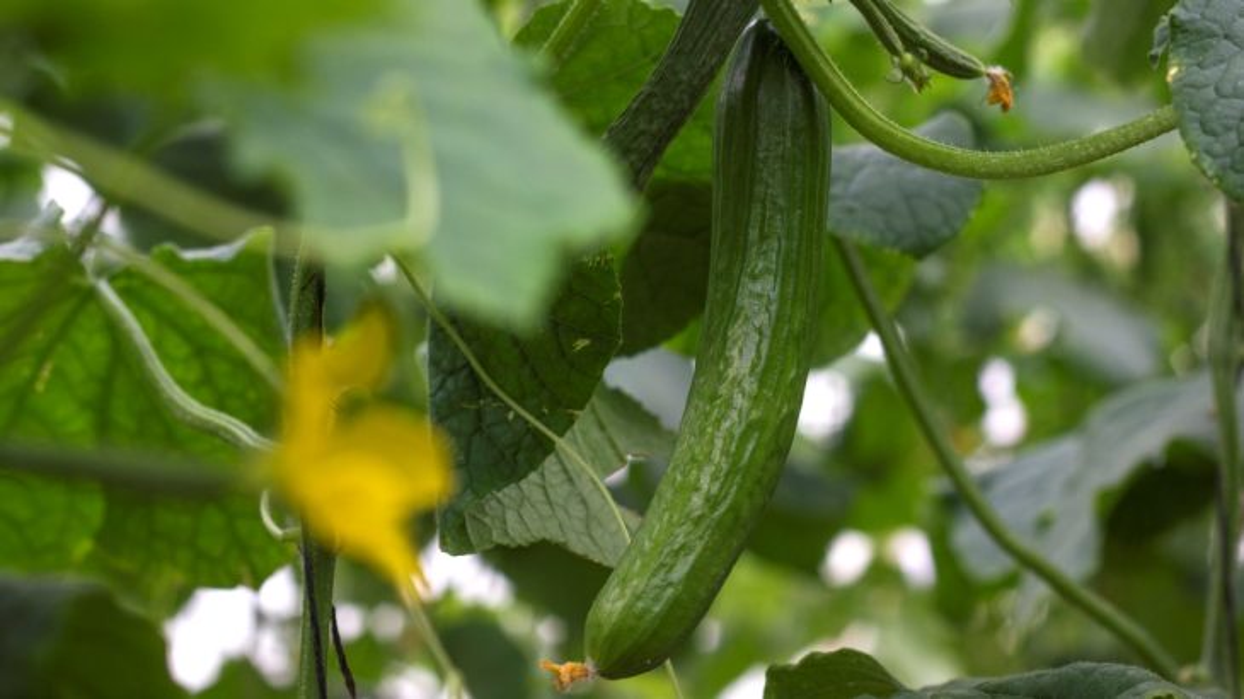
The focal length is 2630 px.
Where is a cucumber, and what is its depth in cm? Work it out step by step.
Pixel: (733, 358)
Opposite edges: (651, 665), (794, 62)
Apparent size = sqrt((794 - 651)^2 + (665 - 62)^2) = 620 px
True size ≈ 19.5 cm
Depth = focal length * true size / apparent size = 2630 * 19.5 / 620 = 82.7 cm
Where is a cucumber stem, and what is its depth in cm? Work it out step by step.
Pixel: (977, 495)
Opposite edges: (830, 239), (1171, 679)
Apparent size = sqrt((1171 - 830)^2 + (679 - 239)^2) = 557 px
True size ≈ 23.5 cm
Depth = focal length * true size / apparent size = 2630 * 23.5 / 557 = 111.0 cm
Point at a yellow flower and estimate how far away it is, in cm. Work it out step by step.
Pixel: (357, 452)
Opposite edges: (333, 343), (401, 589)
Apparent size = sqrt((401 - 333)^2 + (589 - 343)^2) = 255 px
True size ≈ 5.7 cm
Depth = focal length * true size / apparent size = 2630 * 5.7 / 255 = 58.8 cm
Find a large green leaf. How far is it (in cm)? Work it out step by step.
Pixel: (527, 381)
Opposite edges: (442, 544), (609, 258)
Apparent size = sqrt((609 - 442)^2 + (544 - 258)^2) = 331 px
True size ≈ 11.3 cm
Depth = focal length * true size / apparent size = 2630 * 11.3 / 331 = 89.8 cm
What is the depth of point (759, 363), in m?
0.825
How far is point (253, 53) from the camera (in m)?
0.568
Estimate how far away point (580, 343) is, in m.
0.902
